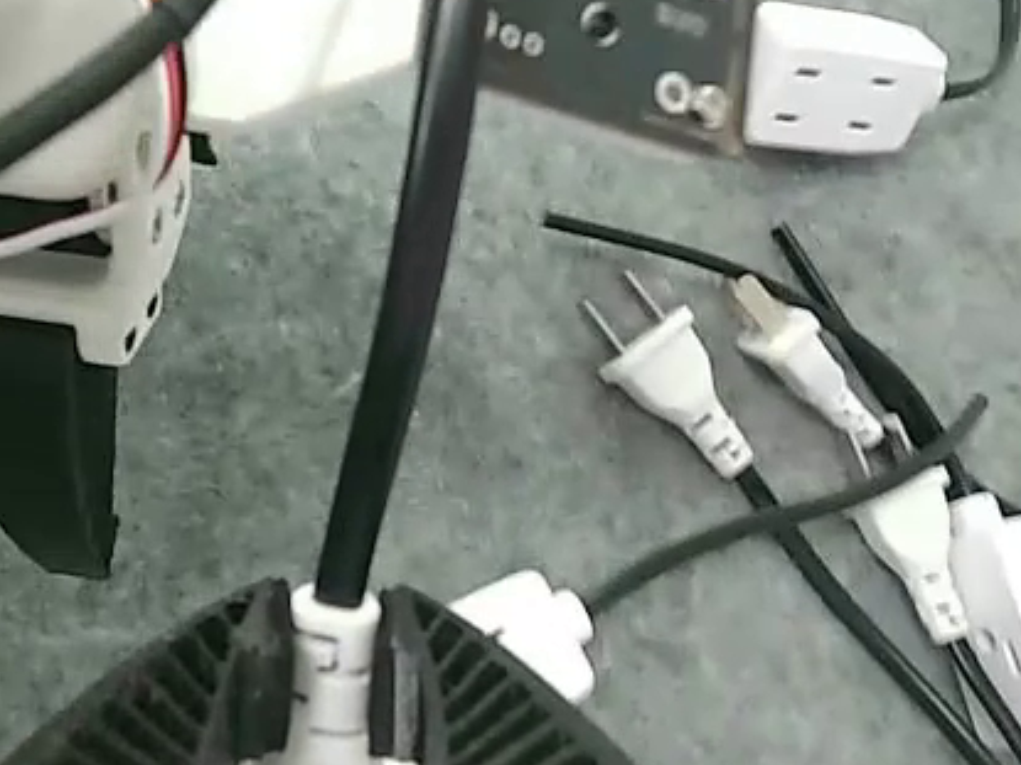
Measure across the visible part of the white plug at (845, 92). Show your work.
Physical span: about 3.3 cm
Opposite edges: (840, 154), (853, 12)
Apparent span = sqrt((853 - 840)^2 + (154 - 12)^2) = 143 px
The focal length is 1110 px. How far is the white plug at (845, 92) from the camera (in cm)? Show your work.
Depth = focal length * physical span / apparent span = 1110 * 3.3 / 143 = 25.6 cm
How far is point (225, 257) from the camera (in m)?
0.238
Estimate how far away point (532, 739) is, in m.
0.103
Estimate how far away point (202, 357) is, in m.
0.232
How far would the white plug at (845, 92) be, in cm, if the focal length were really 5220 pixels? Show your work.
Depth = focal length * physical span / apparent span = 5220 * 3.3 / 143 = 120.5 cm
